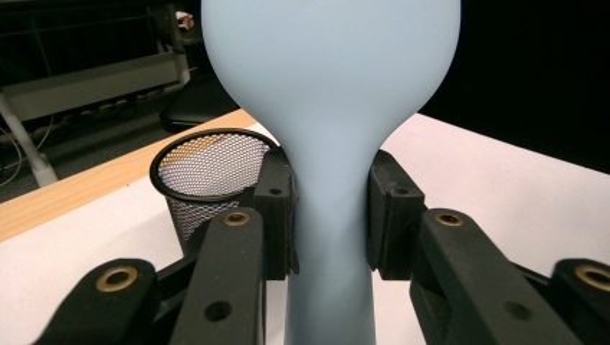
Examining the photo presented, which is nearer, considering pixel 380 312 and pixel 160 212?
pixel 380 312

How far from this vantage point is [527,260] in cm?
27.4

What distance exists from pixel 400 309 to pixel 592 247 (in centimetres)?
20.1

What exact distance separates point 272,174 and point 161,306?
0.043m

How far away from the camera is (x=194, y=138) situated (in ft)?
0.809

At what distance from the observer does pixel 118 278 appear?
6.1cm

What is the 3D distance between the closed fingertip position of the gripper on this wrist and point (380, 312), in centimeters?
16.8

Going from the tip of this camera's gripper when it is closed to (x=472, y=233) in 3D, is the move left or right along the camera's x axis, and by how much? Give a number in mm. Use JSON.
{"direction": "right", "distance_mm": 27}

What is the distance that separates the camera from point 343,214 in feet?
0.303

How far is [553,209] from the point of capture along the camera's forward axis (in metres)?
0.327

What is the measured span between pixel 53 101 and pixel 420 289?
1.720 metres

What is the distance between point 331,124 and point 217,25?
0.134ft

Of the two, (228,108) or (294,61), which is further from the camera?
(228,108)

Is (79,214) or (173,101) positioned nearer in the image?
(79,214)

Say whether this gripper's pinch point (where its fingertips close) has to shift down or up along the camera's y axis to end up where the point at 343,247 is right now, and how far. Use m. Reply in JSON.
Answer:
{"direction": "down", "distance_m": 0.020}

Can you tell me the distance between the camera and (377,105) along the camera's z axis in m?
0.087

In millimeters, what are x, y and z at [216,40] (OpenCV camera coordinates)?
(-24, -37, 86)

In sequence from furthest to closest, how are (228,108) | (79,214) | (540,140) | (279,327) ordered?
(228,108) → (540,140) → (79,214) → (279,327)

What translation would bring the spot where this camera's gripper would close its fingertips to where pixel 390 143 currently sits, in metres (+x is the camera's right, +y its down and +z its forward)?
(0.108, -0.043, 0.318)

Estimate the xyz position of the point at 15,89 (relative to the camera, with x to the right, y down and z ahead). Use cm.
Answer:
(-115.3, -33.0, 123.4)

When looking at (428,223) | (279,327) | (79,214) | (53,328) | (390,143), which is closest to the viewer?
(53,328)

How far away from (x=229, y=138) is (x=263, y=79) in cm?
17.5

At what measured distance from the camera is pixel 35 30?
4.167 feet

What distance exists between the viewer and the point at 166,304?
6.5 cm

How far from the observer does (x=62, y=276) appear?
25.5 cm

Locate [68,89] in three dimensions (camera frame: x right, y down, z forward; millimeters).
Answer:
(-1037, -364, 1356)
